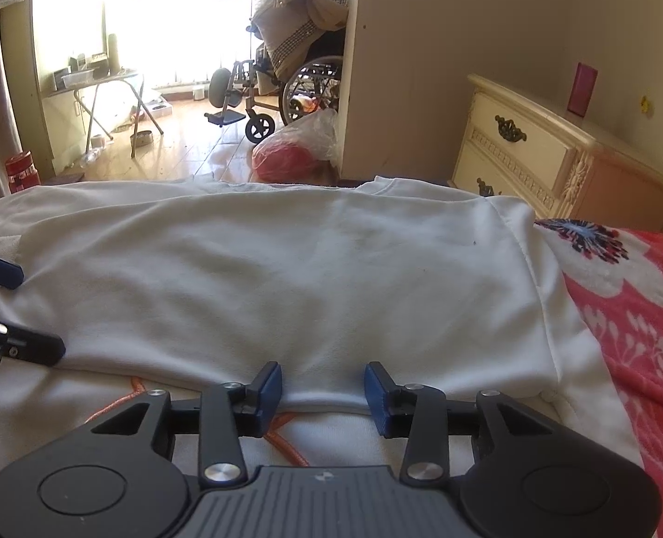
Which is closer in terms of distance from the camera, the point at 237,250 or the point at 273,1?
the point at 237,250

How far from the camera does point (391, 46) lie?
0.956m

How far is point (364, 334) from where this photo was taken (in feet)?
0.554

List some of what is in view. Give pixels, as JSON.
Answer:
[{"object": "red floral bedspread", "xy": [642, 324]}]

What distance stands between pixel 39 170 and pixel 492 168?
214.2cm

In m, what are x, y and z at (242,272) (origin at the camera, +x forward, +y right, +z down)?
(0.197, -0.052, 0.002)

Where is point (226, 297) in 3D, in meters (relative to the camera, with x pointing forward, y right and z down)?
(0.181, -0.057, 0.015)

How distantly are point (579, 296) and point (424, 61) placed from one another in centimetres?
105.0

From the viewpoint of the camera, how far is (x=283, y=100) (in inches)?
58.11

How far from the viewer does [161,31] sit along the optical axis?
210.0cm

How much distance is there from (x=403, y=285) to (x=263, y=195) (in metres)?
0.126

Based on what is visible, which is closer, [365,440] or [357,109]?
[365,440]

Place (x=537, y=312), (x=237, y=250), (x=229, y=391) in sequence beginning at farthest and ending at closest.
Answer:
1. (x=237, y=250)
2. (x=537, y=312)
3. (x=229, y=391)

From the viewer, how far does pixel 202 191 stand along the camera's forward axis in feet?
0.843

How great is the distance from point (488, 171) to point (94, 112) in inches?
86.57

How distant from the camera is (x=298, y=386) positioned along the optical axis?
0.473 feet

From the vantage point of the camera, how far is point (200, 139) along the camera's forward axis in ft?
5.884

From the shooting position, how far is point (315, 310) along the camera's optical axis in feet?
0.588
